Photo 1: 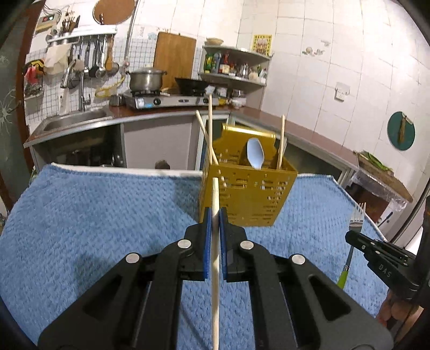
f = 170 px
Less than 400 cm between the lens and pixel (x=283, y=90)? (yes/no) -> yes
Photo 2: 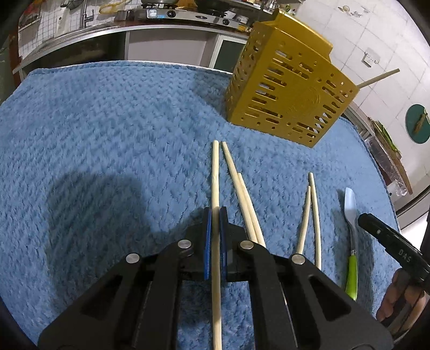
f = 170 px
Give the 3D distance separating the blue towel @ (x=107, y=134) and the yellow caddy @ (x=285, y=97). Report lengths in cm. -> approximately 19.9 cm
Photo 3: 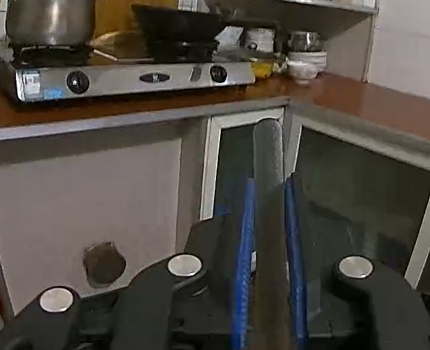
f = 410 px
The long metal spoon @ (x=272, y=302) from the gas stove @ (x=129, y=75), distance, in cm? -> approximately 92.0 cm
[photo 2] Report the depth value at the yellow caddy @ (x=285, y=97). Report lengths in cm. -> approximately 16.9 cm
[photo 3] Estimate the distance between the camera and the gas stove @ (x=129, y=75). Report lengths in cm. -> approximately 96.4 cm
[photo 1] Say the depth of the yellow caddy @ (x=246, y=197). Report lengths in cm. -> approximately 26.9 cm
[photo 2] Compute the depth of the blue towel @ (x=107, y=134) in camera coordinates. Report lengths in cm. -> approximately 14.0 cm
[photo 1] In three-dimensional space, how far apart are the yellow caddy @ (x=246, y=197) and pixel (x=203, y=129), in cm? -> approximately 13.3 cm
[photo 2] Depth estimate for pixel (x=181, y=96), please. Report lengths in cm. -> approximately 20.6 cm
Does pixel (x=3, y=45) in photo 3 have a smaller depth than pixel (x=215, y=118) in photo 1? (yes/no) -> yes
